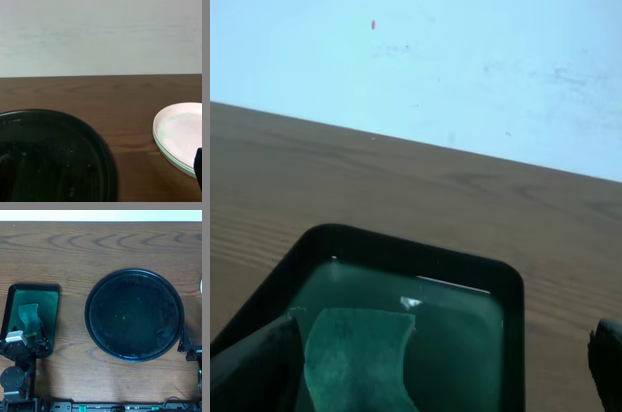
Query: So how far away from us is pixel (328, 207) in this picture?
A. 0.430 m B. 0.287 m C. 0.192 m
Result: A
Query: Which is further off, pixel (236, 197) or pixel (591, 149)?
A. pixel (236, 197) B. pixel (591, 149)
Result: B
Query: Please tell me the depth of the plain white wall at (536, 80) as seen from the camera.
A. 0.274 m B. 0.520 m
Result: B
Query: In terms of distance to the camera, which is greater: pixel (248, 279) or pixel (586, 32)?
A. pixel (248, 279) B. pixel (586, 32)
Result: B
